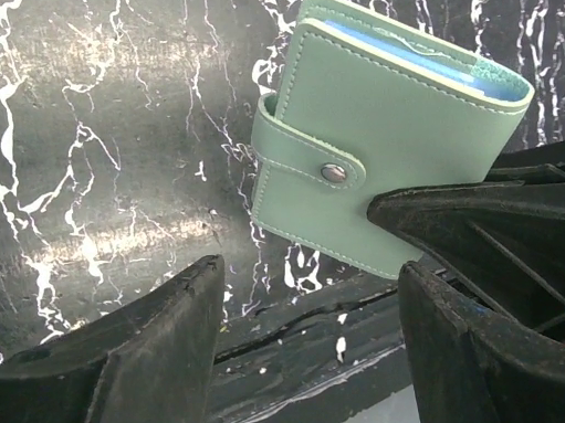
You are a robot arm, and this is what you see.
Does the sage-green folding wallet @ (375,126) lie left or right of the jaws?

right

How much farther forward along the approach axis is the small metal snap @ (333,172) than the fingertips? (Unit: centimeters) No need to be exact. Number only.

4

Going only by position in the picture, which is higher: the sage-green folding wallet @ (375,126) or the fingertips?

The sage-green folding wallet @ (375,126).

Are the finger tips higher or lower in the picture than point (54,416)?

Higher.

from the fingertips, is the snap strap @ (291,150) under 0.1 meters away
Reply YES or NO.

YES.

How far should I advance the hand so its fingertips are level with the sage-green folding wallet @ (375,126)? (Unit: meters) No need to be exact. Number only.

0.04

